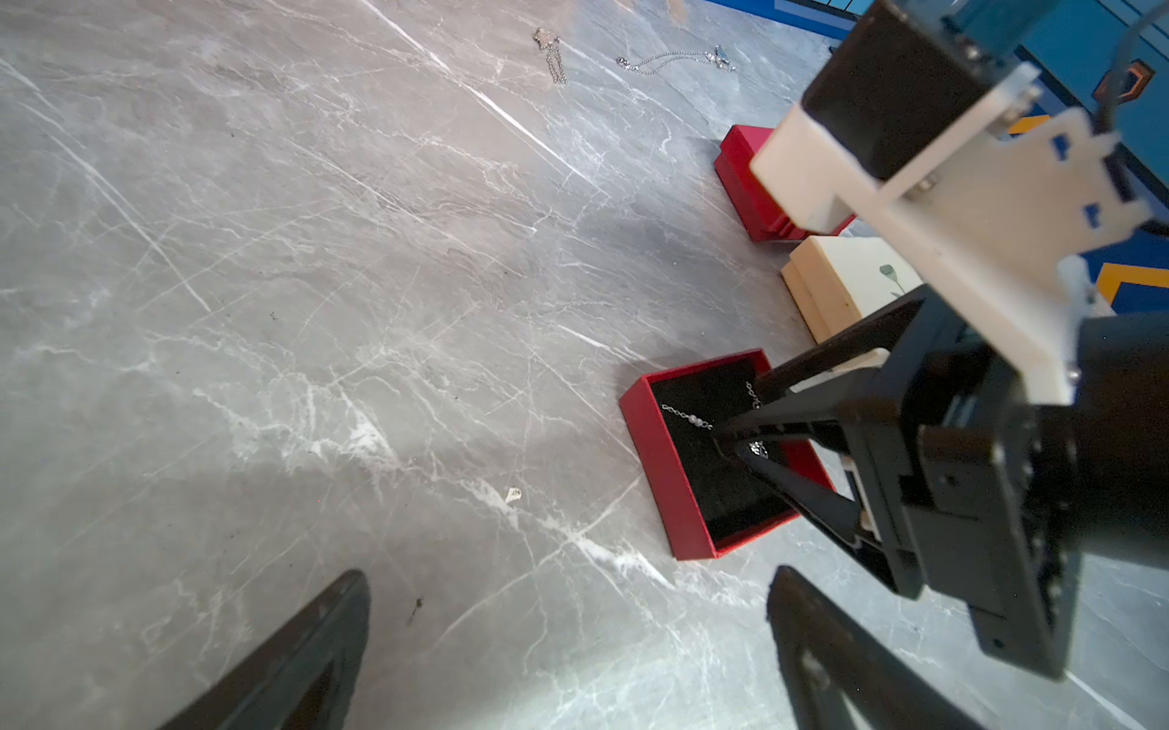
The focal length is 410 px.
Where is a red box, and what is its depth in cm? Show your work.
Location: (765, 219)
Edge pixels: (734, 125), (781, 239)
Apparent span = √((781 - 734)² + (239 - 125)²) = 123 px
Real span ≈ 9.2 cm
Depth = focal length · real span / apparent span = 410 · 9.2 / 123 = 30.7 cm
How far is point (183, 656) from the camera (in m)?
0.14
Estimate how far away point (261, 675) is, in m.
0.06
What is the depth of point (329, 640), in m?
0.08
